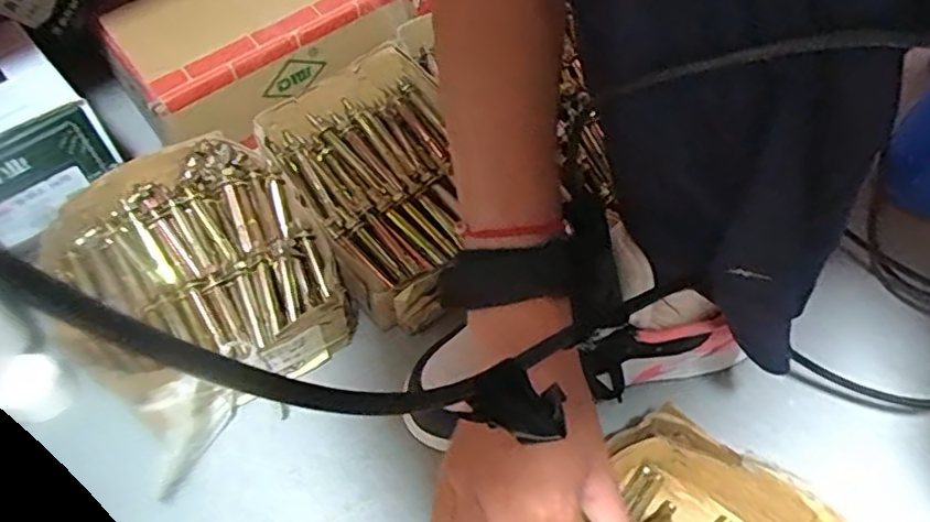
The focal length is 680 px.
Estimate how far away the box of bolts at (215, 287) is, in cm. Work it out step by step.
Edge pixels: (56, 336), (328, 245)
Physical span: about 21.6 cm
Apparent span = sqrt((328 - 56)^2 + (336 - 245)^2) = 287 px
Depth = focal length * physical span / apparent span = 680 * 21.6 / 287 = 51.2 cm
